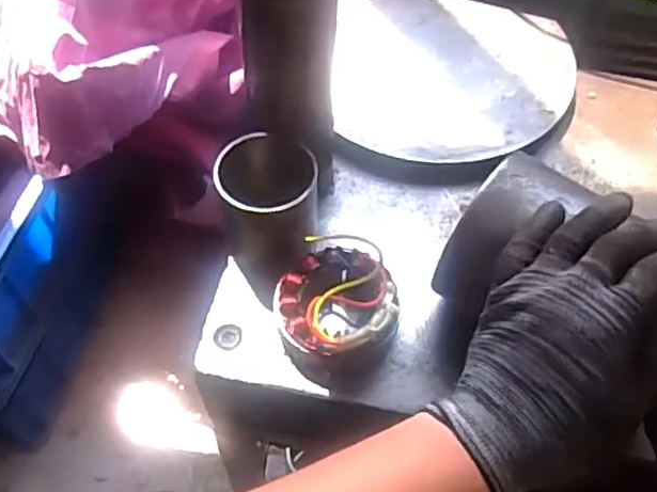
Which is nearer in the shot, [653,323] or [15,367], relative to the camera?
[653,323]

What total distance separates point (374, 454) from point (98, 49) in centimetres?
50.6

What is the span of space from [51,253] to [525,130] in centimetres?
57.6

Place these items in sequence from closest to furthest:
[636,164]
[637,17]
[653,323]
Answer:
[653,323]
[636,164]
[637,17]

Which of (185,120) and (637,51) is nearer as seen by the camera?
(637,51)

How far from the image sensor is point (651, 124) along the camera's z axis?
24.14 inches

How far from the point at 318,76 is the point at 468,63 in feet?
0.70

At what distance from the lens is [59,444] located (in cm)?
87.7

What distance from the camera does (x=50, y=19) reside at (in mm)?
629

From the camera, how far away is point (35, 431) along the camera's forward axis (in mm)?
873

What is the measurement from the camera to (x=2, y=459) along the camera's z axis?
86.3 cm

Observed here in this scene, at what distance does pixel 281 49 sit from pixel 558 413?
0.28 m

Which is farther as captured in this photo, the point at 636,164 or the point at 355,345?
the point at 636,164

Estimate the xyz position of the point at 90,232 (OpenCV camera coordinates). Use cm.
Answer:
(-30.2, -1.7, 85.7)

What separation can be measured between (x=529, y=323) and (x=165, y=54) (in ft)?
1.69

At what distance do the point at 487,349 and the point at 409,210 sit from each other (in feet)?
0.66

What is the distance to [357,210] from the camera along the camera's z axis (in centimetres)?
55.5

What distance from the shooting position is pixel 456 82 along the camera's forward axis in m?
0.61

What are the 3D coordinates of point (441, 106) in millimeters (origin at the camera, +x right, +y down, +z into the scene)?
(100, -122, 597)

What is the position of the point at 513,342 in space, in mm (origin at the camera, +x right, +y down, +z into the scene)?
(101, 53, 362)

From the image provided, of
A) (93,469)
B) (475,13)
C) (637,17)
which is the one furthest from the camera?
(93,469)

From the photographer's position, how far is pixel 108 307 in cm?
90.2

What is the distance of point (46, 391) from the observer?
877mm
